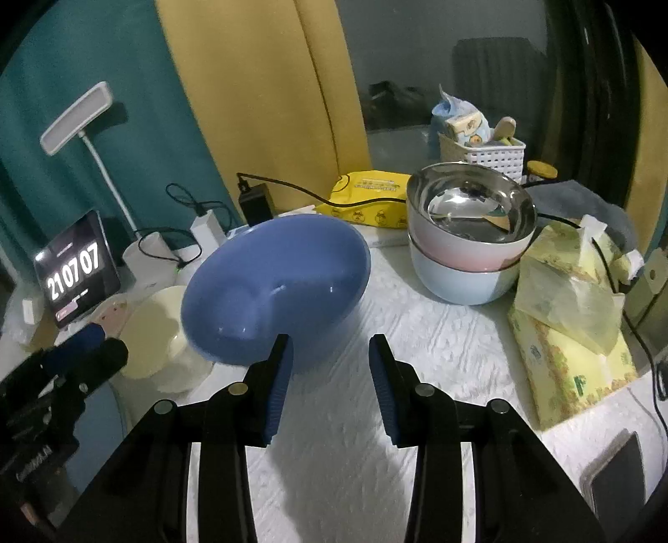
Depth of pixel (271, 474) from the viewer in mm? Answer: 154 millimetres
Depth of pixel (205, 308) from the viewer in mm? Answer: 216 millimetres
I need to know: is pixel (362, 224) over 400 millimetres from the camera? Write 1 for yes and 0 for no. Answer: 0
Which one is closer up, pixel (287, 137) or pixel (500, 300)? Answer: pixel (500, 300)
What's the depth to pixel (145, 234) in mm? Answer: 369 millimetres
How far is pixel (287, 137) away from pixel (500, 300) in mm? Answer: 323 millimetres
Can you tell how far pixel (371, 60) is from the camera in mm? Answer: 444 millimetres
